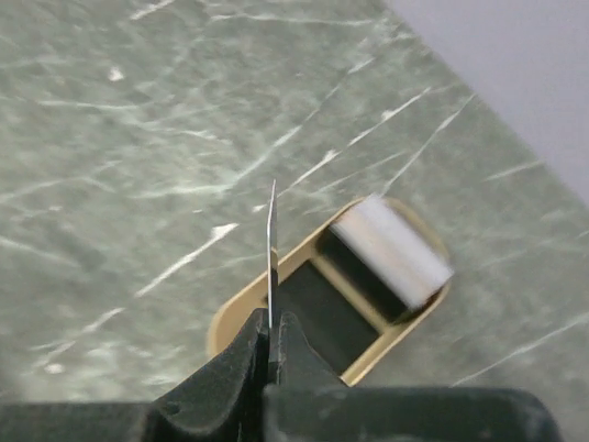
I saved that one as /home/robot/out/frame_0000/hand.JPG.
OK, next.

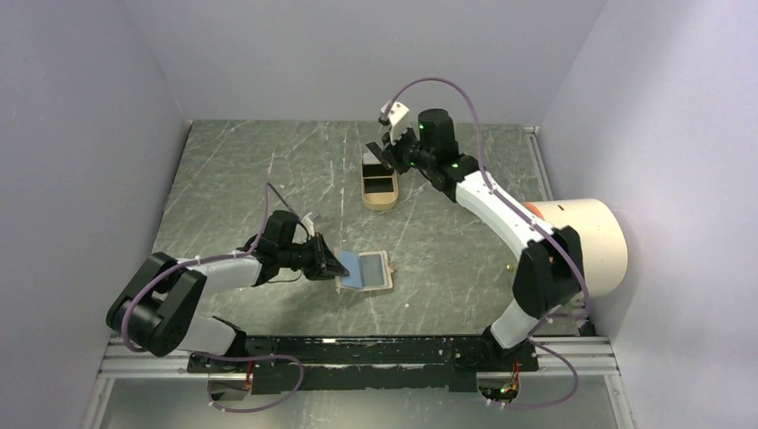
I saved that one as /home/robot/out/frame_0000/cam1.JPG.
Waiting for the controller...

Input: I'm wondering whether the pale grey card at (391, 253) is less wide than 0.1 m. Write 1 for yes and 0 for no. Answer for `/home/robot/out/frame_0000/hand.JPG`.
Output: 1
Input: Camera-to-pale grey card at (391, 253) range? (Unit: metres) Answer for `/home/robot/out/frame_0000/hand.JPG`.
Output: 0.345 m
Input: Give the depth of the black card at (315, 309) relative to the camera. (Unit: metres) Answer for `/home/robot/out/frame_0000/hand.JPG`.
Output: 0.384 m
